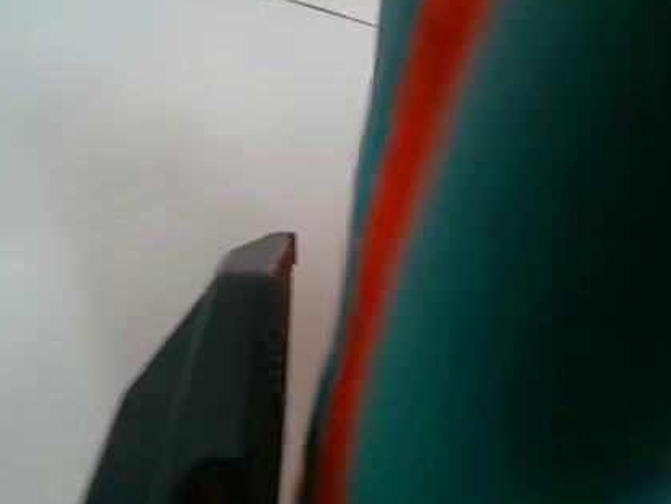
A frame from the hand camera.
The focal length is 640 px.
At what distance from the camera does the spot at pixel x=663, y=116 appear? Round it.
Its depth is about 5 centimetres.
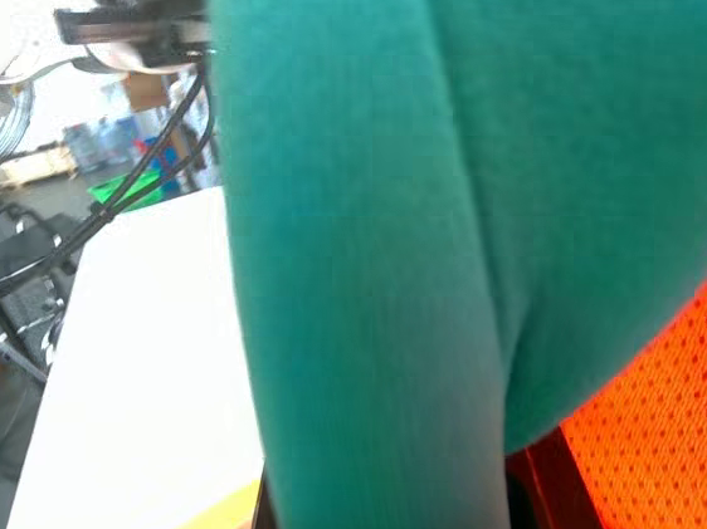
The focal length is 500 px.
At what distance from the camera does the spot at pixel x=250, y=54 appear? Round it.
Its depth is about 5 centimetres.
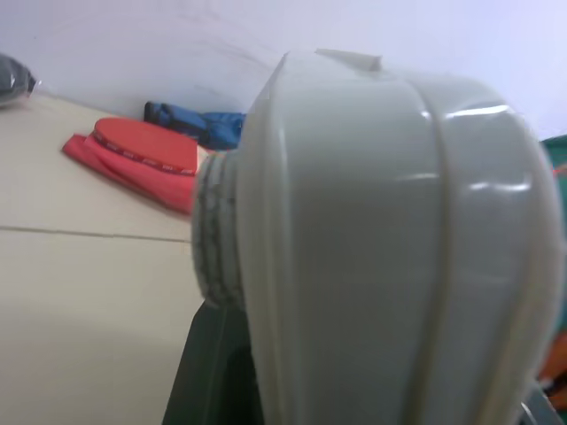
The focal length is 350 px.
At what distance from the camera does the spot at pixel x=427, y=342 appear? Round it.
Its depth is about 5 centimetres.
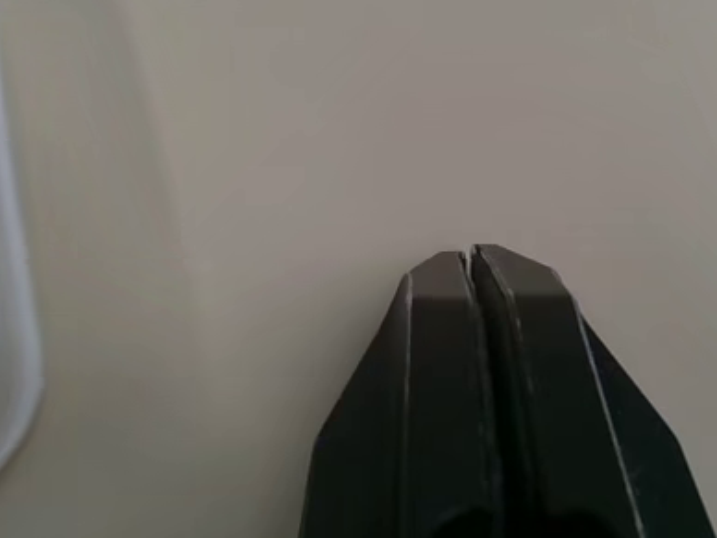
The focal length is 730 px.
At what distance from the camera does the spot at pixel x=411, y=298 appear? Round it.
Its depth is about 8 centimetres.
